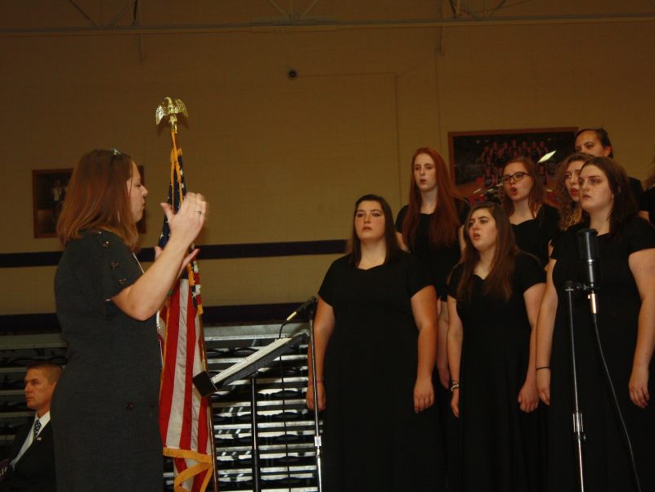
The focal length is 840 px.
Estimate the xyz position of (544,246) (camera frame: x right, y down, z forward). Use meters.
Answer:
(1.19, 0.00, 4.57)

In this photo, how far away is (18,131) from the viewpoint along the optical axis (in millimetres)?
9322

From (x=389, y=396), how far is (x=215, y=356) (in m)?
3.42

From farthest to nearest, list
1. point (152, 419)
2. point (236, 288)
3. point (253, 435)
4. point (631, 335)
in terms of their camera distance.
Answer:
point (236, 288), point (253, 435), point (631, 335), point (152, 419)

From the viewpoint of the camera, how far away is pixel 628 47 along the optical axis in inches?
373

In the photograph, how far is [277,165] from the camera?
934cm

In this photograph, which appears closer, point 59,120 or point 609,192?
point 609,192

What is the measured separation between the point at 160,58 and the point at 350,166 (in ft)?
8.01

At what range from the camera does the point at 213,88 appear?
30.8ft

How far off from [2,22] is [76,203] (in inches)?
312

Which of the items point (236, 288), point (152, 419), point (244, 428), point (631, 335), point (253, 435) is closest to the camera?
point (152, 419)

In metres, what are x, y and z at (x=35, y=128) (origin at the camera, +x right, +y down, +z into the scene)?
(-3.23, -1.30, 9.32)

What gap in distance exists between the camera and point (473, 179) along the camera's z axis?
30.3 ft

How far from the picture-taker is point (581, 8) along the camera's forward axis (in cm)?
945

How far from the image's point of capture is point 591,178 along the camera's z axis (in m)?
3.76

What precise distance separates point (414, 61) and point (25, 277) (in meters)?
4.92

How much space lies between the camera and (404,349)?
14.2ft

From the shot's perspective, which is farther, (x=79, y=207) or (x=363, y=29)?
(x=363, y=29)

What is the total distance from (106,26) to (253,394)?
5.16m

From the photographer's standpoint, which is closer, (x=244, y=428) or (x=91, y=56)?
(x=244, y=428)

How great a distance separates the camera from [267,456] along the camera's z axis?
6.83 m

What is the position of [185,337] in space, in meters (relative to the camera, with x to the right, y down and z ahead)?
(-0.64, 0.41, 3.76)

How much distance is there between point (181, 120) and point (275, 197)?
1.33 metres
